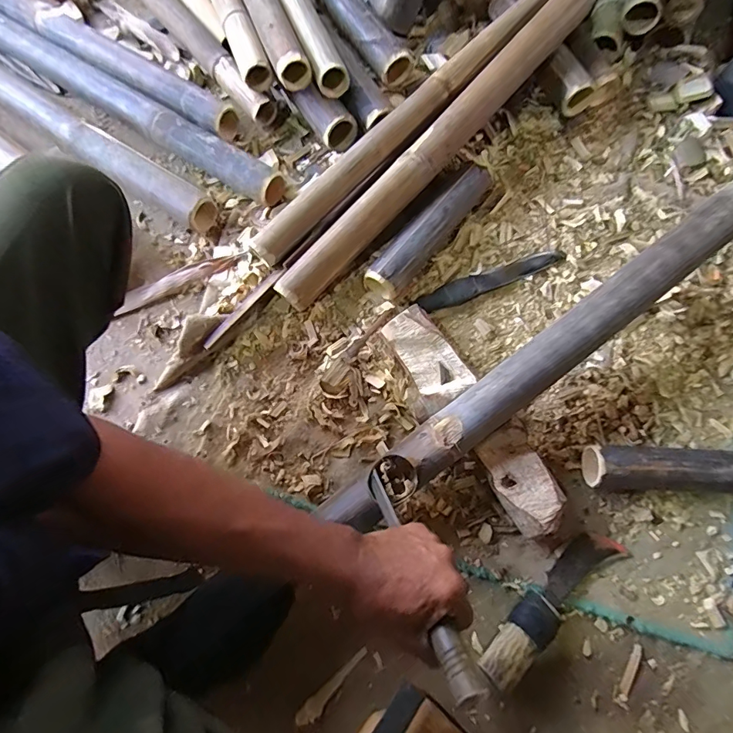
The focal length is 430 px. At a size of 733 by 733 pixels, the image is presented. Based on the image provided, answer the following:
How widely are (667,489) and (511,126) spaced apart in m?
0.601

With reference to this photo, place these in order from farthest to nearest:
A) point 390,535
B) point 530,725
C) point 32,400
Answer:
point 530,725, point 390,535, point 32,400

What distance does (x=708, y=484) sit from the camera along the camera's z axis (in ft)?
1.831

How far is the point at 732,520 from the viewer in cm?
58.2

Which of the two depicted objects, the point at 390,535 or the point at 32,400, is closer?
the point at 32,400

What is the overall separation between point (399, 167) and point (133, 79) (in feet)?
1.416

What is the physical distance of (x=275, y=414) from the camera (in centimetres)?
59.8

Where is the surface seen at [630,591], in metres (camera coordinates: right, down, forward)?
(0.338, 0.288, 0.554)

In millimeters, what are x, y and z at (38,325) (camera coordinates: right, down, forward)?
(-291, -37, 384)

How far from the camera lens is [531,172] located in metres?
0.700

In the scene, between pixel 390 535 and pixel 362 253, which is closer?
pixel 390 535

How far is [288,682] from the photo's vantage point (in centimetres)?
51.6

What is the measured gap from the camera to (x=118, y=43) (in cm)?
74.0

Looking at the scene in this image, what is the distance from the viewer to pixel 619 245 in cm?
66.8

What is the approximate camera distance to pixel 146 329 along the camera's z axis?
0.628 metres

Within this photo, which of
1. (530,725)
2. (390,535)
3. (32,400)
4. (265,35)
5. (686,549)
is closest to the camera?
(32,400)

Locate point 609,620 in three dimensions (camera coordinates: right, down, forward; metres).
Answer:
(0.304, 0.319, 0.544)

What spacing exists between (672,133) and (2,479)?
957mm

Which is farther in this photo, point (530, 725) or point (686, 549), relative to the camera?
point (686, 549)

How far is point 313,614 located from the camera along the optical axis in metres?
0.534

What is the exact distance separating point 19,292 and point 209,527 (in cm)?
26.3

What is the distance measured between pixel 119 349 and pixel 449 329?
0.479m

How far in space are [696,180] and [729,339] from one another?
0.269 meters
